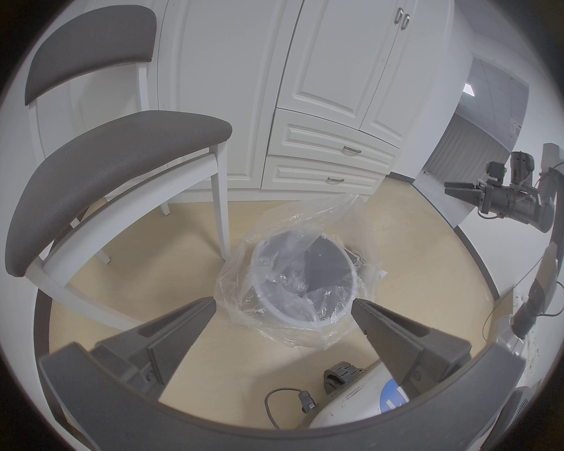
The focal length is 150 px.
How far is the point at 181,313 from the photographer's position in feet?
0.21

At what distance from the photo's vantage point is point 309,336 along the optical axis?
21.1 centimetres

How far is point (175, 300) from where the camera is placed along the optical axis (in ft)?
1.26

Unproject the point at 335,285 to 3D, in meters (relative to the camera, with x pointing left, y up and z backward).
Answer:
(-0.109, -0.121, -0.288)

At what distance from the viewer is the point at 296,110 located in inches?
18.59

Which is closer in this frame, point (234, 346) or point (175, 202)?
point (234, 346)

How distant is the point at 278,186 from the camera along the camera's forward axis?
0.73m

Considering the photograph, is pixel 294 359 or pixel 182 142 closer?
pixel 182 142

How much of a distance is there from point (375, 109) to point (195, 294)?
1.02m

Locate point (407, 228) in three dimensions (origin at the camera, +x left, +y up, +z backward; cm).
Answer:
(-97.4, -1.9, -97.2)

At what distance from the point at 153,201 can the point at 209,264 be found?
0.37m

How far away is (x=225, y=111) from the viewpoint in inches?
16.46

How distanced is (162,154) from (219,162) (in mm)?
132

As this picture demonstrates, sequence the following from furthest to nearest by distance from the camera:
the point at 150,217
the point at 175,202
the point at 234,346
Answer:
the point at 175,202, the point at 150,217, the point at 234,346

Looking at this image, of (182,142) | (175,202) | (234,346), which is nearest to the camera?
(182,142)

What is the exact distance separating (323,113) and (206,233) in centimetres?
66.4

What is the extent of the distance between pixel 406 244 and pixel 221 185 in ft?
3.66

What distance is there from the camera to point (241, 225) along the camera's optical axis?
0.65 meters

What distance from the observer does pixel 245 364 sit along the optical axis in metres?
0.32

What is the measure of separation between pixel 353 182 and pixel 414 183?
78.78 inches

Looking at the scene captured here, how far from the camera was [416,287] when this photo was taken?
610 mm

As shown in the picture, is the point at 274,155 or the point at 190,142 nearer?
the point at 190,142

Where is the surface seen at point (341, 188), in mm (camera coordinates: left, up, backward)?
(-348, 221, -848)
